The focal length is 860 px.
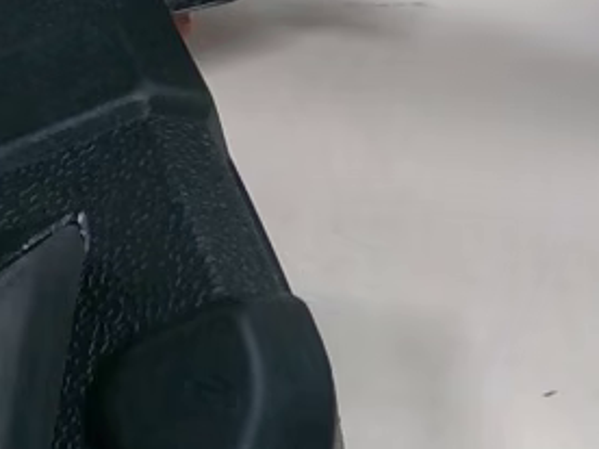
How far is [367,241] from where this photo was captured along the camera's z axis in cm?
16.3

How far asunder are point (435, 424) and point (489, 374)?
0.014 meters

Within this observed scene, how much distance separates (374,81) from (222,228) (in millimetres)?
80

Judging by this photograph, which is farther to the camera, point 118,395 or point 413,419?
point 413,419

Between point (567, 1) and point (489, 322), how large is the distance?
84 mm

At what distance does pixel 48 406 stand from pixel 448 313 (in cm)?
8.5

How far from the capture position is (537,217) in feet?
0.552

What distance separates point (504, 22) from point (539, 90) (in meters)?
0.019

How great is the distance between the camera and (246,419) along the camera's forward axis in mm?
96

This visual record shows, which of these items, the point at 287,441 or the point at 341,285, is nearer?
the point at 287,441

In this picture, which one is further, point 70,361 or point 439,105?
point 439,105

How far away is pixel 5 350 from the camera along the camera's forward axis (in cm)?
7.9

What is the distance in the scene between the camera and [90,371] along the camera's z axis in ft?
0.333

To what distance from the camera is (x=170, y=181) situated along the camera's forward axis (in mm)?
113

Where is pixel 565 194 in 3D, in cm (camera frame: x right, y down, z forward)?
(5.3, -0.6, 17.1)

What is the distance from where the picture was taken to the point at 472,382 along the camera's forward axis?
150mm

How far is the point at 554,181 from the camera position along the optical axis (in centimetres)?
17.3

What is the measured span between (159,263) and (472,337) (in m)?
0.069

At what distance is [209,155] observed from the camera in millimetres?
120

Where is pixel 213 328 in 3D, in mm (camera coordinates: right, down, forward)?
(-10, 12, 103)

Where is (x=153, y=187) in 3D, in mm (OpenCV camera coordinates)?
(-19, -5, 113)
